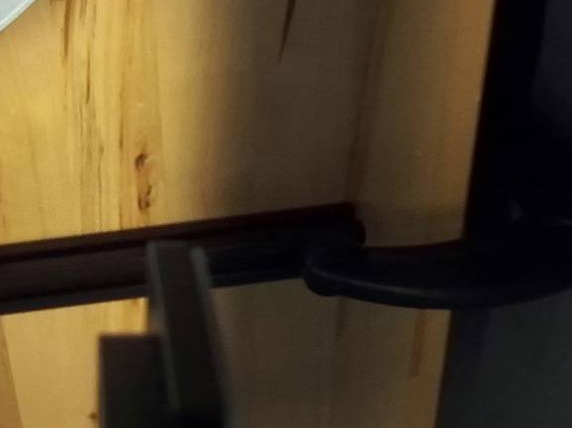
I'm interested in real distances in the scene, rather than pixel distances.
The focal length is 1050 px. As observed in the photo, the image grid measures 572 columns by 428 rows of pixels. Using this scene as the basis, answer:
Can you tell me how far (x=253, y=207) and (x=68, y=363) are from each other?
10.4 centimetres

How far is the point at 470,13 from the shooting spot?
1.292 ft

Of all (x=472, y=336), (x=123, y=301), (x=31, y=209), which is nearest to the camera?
(x=31, y=209)

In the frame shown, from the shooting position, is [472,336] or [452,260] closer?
[452,260]

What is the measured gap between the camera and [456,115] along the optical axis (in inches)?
16.38

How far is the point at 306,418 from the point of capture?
48.8 centimetres

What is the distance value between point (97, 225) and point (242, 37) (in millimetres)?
90

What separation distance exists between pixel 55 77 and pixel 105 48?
20 mm

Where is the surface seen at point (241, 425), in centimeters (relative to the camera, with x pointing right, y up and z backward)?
(-2.0, -9.7, -47.9)

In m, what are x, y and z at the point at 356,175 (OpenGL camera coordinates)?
(0.026, 0.015, -0.420)

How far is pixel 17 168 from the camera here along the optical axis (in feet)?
1.25

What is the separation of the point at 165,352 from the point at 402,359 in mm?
373

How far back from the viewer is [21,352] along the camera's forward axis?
427 mm

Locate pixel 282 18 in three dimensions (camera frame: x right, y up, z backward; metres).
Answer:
(-0.003, 0.067, -0.376)

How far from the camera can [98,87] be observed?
0.37m

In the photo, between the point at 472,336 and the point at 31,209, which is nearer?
the point at 31,209

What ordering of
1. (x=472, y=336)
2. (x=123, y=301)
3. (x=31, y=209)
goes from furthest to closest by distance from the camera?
(x=472, y=336), (x=123, y=301), (x=31, y=209)

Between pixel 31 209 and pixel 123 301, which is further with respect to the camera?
pixel 123 301

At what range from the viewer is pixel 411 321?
469mm

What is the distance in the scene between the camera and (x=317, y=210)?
42.4 centimetres

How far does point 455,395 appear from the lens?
56.6cm

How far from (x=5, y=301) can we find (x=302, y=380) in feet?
0.48
